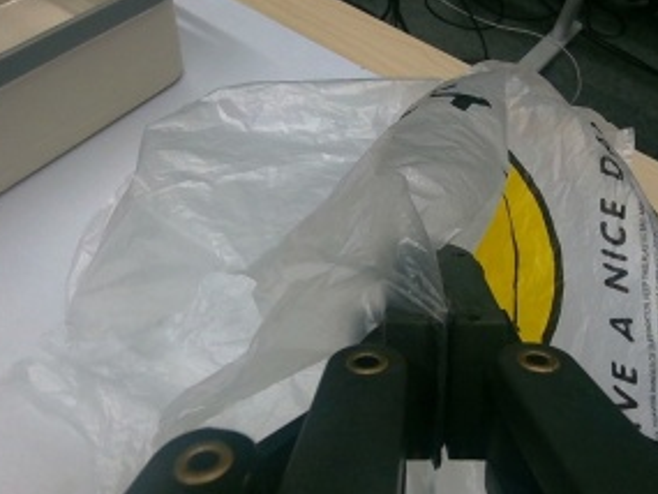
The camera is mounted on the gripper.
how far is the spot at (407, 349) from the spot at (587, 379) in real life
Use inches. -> 1.1 in
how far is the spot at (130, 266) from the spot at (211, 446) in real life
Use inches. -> 10.8 in
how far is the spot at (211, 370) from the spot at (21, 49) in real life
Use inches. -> 8.2 in
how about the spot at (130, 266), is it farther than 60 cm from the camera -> no
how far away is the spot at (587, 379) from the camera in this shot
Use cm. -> 6.4 cm
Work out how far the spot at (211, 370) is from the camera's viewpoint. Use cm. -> 28.8 cm
